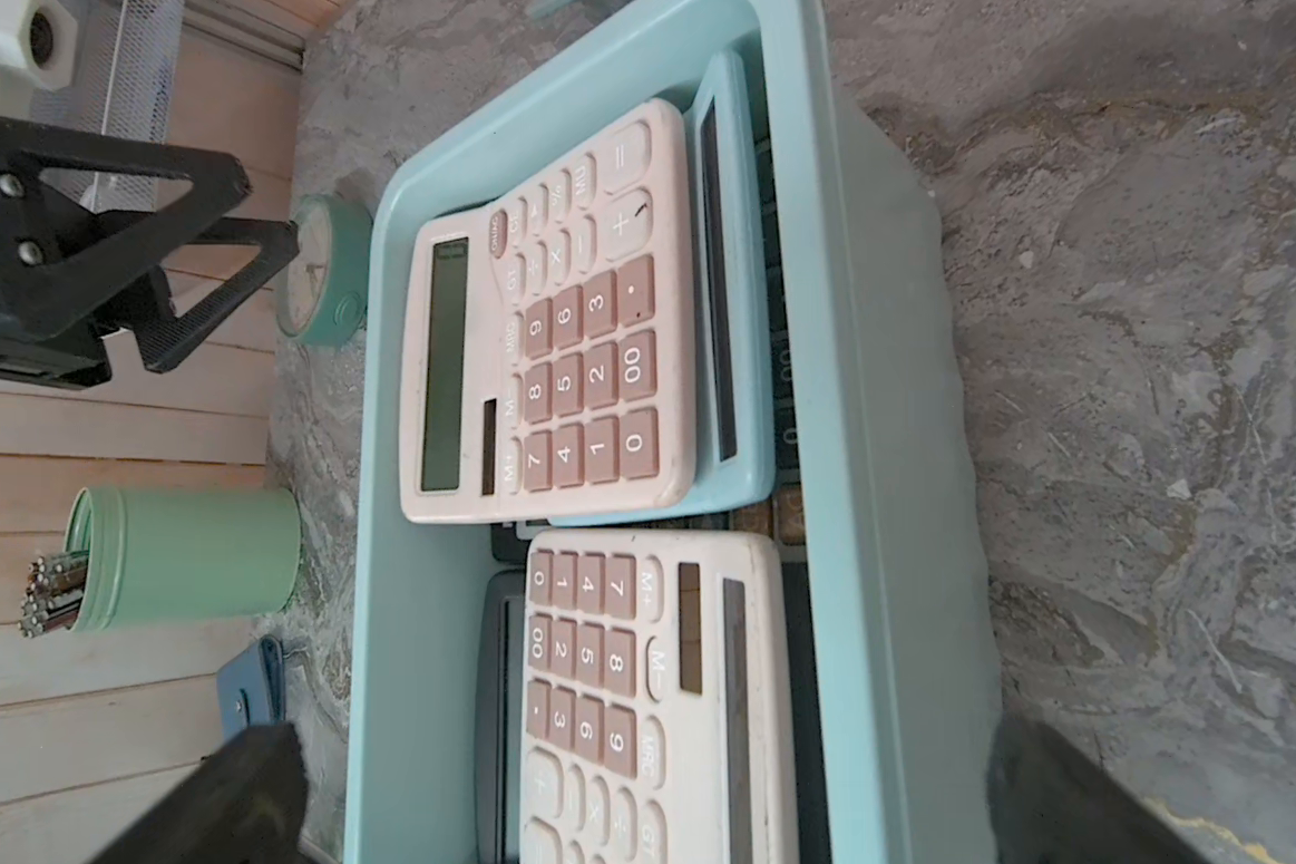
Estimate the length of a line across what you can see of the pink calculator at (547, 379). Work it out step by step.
Actual span ≈ 12.0 cm
Endpoints: (547, 166), (547, 517)
Apparent span = 517 − 166 = 351 px
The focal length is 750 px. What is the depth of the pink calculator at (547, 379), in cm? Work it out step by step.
Depth = focal length × actual span / apparent span = 750 × 12.0 / 351 = 25.6 cm
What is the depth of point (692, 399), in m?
0.213
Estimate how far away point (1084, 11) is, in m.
0.277
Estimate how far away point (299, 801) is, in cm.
9.6
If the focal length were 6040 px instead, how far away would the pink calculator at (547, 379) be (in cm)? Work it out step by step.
Depth = focal length × actual span / apparent span = 6040 × 12.0 / 351 = 206.5 cm
